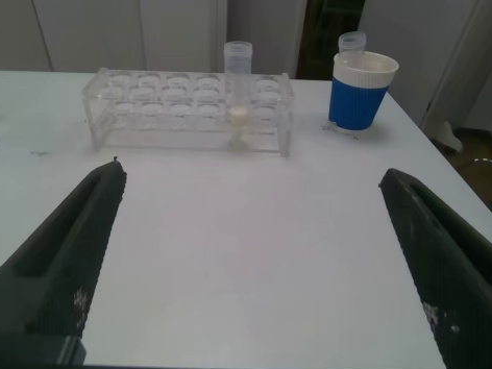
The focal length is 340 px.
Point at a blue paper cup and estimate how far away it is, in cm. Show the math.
Pixel: (360, 83)
Opposite edges: (359, 130), (367, 52)
Span in the image = √((367 − 359)² + (130 − 52)²) = 78 px
Actual span ≈ 10.0 cm
Depth = focal length × actual span ÷ span in the image = 340 × 10.0 ÷ 78 = 43.6 cm
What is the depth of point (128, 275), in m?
0.28
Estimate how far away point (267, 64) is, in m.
1.24
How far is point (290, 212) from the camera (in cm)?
33.8
